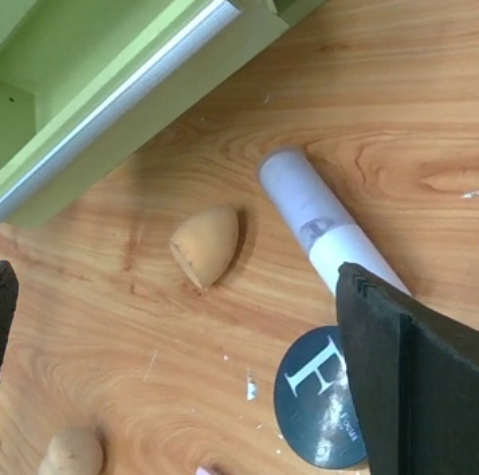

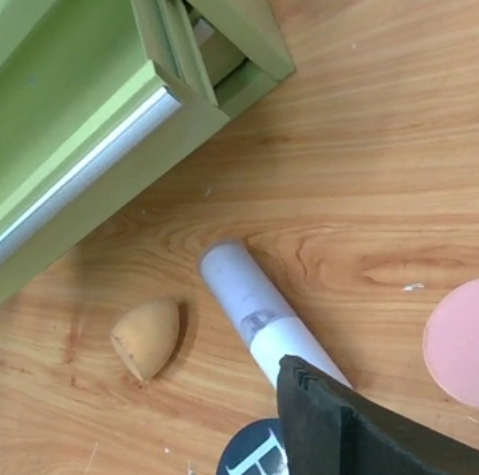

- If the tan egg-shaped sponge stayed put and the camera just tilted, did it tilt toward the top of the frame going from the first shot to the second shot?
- yes
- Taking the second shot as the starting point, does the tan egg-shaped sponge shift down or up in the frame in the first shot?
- up
